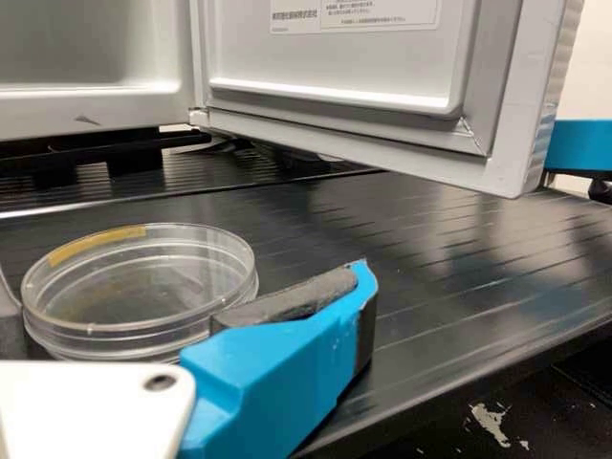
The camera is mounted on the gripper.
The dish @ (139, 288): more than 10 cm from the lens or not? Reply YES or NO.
YES

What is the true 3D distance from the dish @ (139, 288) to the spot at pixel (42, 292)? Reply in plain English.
That's roughly 3.8 cm.

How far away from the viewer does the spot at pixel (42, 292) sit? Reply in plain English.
Close to 17.8 cm.

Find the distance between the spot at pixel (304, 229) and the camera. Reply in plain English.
The spot at pixel (304, 229) sits about 29.2 cm away.

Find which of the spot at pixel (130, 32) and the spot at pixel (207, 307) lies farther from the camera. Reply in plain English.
Farther: the spot at pixel (130, 32)

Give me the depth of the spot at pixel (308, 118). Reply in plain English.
The depth is 33.6 cm.

